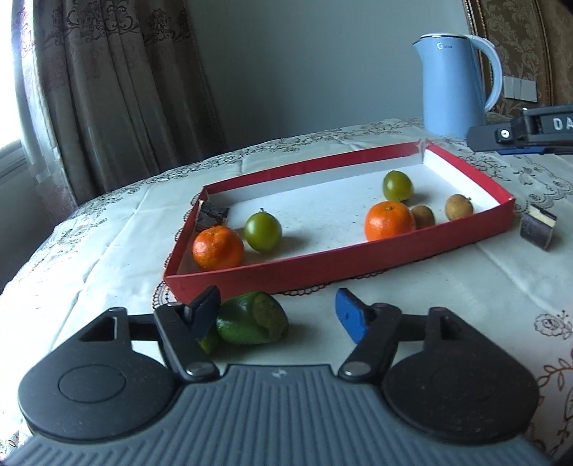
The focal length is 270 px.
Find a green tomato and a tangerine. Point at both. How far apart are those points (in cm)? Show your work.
Green tomato: at (263, 232), depth ~ 22.9 cm
Tangerine: at (217, 248), depth ~ 21.3 cm
Gap in the image plane ~ 3.9 cm
Depth gap = 22.9 - 21.3 = 1.6 cm
Straight-line distance = sqrt(gap in the image plane**2 + depth gap**2) = sqrt(3.9**2 + 1.6**2) = 4.2 cm
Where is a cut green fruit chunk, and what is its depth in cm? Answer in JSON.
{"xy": [253, 317], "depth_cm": 13.7}
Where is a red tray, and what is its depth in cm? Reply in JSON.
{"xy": [321, 199], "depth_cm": 30.8}
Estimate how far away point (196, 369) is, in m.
0.06
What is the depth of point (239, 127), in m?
1.26
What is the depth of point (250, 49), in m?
1.03
